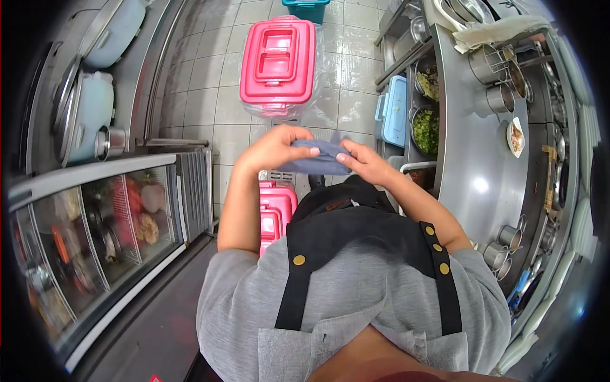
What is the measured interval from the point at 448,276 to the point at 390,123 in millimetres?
852

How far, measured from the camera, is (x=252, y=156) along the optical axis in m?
0.311

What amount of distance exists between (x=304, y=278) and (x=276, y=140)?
216 mm

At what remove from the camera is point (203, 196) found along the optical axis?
3.691ft

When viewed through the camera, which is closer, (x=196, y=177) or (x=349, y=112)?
(x=196, y=177)

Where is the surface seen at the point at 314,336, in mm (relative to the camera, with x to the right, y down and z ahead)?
(5, 126, 136)

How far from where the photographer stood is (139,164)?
604 millimetres

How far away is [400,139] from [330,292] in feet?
2.930

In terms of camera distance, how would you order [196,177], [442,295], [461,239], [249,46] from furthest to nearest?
[196,177] > [249,46] > [461,239] > [442,295]

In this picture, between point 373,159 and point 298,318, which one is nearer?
point 298,318

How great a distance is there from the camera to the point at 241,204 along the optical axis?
333 mm

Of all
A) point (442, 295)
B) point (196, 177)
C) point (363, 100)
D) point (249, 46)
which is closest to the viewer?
point (442, 295)

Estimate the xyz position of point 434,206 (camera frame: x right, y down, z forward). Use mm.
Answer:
(249, 30, 330)

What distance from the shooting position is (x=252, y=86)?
0.701 meters

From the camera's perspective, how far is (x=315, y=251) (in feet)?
0.811

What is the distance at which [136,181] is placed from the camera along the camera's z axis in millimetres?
745

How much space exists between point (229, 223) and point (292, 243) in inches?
5.92

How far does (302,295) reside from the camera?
0.196 m

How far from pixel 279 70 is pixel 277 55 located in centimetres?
7.6

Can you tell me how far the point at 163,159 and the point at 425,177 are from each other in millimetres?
1280

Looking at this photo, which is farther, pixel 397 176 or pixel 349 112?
pixel 349 112

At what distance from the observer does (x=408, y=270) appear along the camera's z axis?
19.2cm

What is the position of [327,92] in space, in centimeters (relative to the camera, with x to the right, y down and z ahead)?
(12.8, -68.4, 123.5)
